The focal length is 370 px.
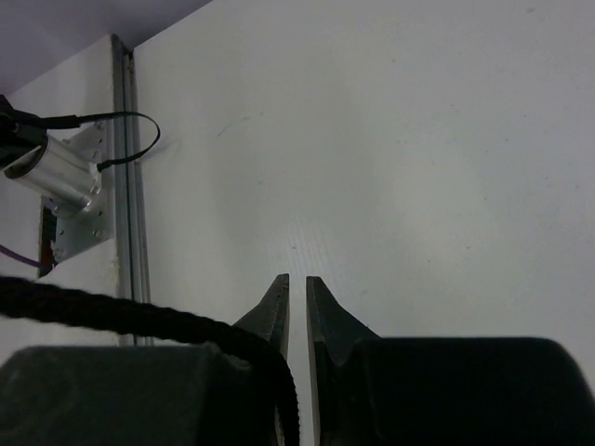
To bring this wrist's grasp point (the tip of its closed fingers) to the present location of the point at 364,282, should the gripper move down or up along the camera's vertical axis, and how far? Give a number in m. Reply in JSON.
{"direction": "down", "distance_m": 0.025}

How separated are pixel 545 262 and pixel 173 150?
404mm

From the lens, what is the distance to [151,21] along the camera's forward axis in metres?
0.601

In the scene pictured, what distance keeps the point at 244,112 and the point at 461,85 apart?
0.776 ft

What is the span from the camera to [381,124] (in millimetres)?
361

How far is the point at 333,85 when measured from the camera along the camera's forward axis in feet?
1.318

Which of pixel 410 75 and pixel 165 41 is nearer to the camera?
pixel 410 75

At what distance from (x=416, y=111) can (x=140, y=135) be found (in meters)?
0.353

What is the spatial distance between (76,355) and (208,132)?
0.436 m

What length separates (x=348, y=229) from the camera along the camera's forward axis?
0.330m

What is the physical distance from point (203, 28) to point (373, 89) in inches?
12.01

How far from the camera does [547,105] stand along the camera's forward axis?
311 mm

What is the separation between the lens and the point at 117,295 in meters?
0.383

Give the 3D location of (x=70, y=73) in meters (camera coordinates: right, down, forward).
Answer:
(-0.386, -0.253, 0.602)

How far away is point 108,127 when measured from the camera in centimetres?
49.3

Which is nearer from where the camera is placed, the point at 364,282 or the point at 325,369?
the point at 325,369

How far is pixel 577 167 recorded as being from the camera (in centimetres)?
28.3

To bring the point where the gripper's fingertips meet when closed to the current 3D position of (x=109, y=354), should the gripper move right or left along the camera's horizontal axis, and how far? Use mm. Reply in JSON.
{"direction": "left", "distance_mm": 16}

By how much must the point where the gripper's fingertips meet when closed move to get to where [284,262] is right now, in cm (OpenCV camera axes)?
(-1.4, 1.1, 19.0)

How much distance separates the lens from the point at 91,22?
582 millimetres

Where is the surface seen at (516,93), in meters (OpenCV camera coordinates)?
(0.193, -0.119, 0.325)

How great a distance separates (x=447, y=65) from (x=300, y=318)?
0.932ft

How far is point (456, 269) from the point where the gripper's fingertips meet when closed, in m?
0.184

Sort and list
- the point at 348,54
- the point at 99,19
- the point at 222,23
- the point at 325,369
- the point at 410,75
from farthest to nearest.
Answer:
the point at 99,19, the point at 222,23, the point at 348,54, the point at 410,75, the point at 325,369

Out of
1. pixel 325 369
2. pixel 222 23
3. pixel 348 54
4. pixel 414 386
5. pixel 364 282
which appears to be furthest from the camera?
pixel 222 23

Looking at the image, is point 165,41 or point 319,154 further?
point 165,41

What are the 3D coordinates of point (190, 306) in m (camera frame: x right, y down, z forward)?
(-0.109, 0.078, 0.355)
